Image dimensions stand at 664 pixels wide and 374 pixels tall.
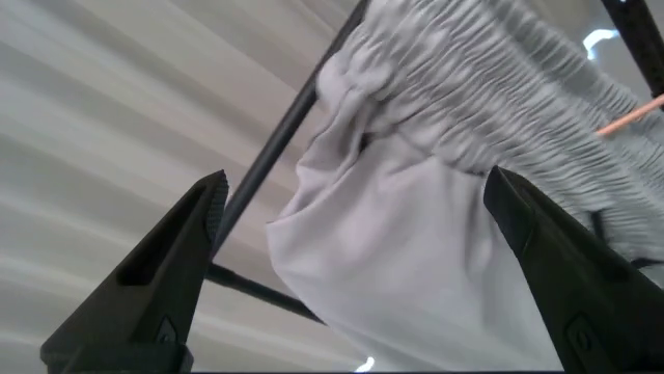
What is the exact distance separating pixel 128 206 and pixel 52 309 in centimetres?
36.3

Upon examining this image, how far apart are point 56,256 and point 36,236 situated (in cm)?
7.1

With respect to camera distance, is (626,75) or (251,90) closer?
(251,90)

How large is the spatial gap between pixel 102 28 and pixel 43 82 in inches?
7.48

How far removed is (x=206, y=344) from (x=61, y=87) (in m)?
0.961

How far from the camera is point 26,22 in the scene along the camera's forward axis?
0.751m

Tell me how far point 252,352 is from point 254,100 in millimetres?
994

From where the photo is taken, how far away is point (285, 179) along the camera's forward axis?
1154 millimetres

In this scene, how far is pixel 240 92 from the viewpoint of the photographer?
3.189ft

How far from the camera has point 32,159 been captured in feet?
2.710

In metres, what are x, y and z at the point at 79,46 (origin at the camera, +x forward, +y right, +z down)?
(0.797, -0.605, -0.350)

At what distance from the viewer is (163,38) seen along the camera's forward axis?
861 millimetres

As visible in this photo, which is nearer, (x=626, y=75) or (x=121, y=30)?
(x=121, y=30)

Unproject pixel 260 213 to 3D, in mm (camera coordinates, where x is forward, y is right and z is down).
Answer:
(1172, -240, 80)

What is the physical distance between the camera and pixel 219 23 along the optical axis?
35.44 inches

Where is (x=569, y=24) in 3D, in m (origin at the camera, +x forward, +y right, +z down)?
(1.321, 0.961, -0.668)

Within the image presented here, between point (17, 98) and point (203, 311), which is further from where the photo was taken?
point (203, 311)

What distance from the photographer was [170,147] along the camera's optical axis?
938 millimetres

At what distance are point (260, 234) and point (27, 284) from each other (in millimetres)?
651

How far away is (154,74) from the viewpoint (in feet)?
2.869

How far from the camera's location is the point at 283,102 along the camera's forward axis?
102.1 cm
